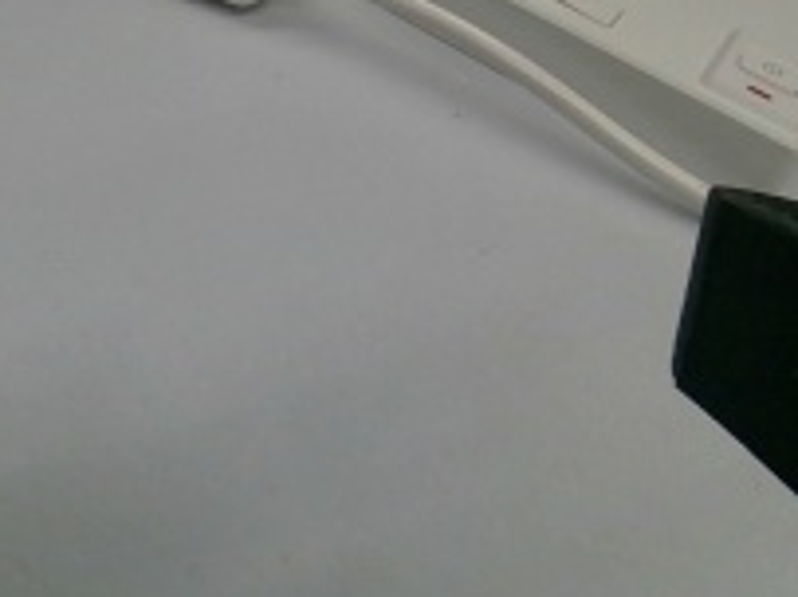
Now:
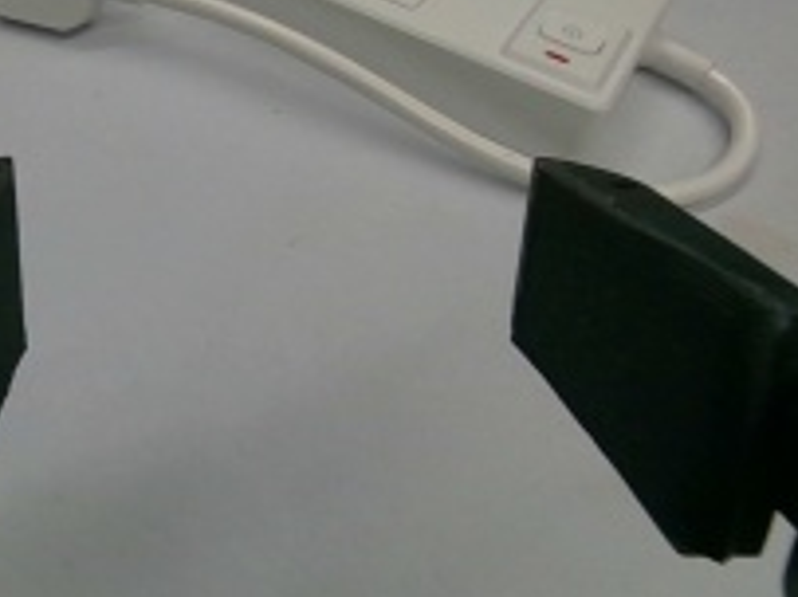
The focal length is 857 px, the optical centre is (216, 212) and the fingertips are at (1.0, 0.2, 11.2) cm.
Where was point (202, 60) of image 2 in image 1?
[379, 53]
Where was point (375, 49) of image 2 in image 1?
[567, 62]
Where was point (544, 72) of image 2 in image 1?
[746, 107]
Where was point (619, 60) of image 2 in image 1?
out of view
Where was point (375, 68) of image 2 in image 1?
[569, 82]
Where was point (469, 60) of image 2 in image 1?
[669, 86]
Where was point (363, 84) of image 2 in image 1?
[556, 97]
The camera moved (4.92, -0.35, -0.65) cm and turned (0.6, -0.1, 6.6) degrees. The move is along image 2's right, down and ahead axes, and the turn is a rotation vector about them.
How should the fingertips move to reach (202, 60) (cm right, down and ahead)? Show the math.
Same point in image 1: (379, 53)
Lens distortion: small
Without the rotation = (379, 53) rotated by (-0.6, 0.1, -6.6) degrees = (361, 44)
Shift in x = 361 - 202 = 159 px
Pixels from centre = 361 - 216 = 145 px
Depth = (focal length * move right - pixels from centre * move ahead) / shift = (857 * 4.92 - 145 * (-0.65)) / 159 = (4216.44 - (-94.25)) / 159 = 4310.69 / 159 = 27.1 cm
Right of the camera = (x - centre x) * depth / focal length = (202 - 216) * 27.1 / 857 = -0.4 cm
Down from the camera = (y - centre y) * depth / focal length = (60 - 212) * 27.1 / 857 = -4.8 cm
From the fingertips = (right, down, depth) - fingertips = (-0.4, -4.8, 27.1) - (1.0, 0.2, 11.2) = (-1.4, -5.0, 15.9) cm
Between the fingers? no
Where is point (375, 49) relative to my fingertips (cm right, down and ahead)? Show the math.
Same point in image 1: (567, 62)
Lens distortion: small
Without the rotation = (567, 62) rotated by (-0.6, 0.1, -6.6) degrees = (549, 32)
Shift in x = 549 - 375 = 174 px
Pixels from centre = 549 - 216 = 333 px
Depth = (focal length * move right - pixels from centre * move ahead) / shift = (857 * 4.92 - 333 * (-0.65)) / 174 = (4216.44 - (-216.45)) / 174 = 4432.89 / 174 = 25.5 cm
Right of the camera = (x - centre x) * depth / focal length = (375 - 216) * 25.5 / 857 = 4.7 cm
Down from the camera = (y - centre y) * depth / focal length = (49 - 212) * 25.5 / 857 = -4.9 cm
From the fingertips = (right, down, depth) - fingertips = (4.7, -4.9, 25.5) - (1.0, 0.2, 11.2) = (3.7, -5.1, 14.3) cm
Between the fingers? no
